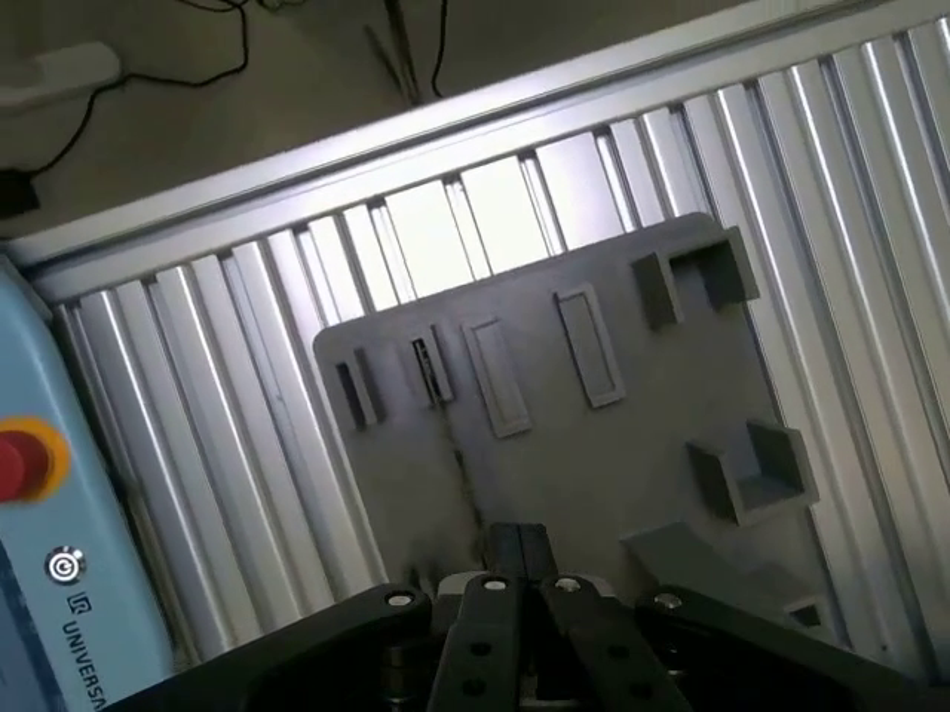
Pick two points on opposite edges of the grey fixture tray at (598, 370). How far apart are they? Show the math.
Physical size ~ 20.8 cm
Opposite edges: (371, 520), (772, 400)
Size in the image = sqrt((772 - 371)**2 + (520 - 400)**2) = 419 px
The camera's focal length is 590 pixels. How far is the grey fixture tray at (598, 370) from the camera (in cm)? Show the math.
Depth = focal length * physical size / size in the image = 590 * 20.8 / 419 = 29.3 cm
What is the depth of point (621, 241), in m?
0.286
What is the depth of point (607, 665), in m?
0.080
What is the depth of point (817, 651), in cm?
8.4
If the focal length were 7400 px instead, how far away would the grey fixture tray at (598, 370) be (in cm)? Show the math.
Depth = focal length * physical size / size in the image = 7400 * 20.8 / 419 = 367.4 cm
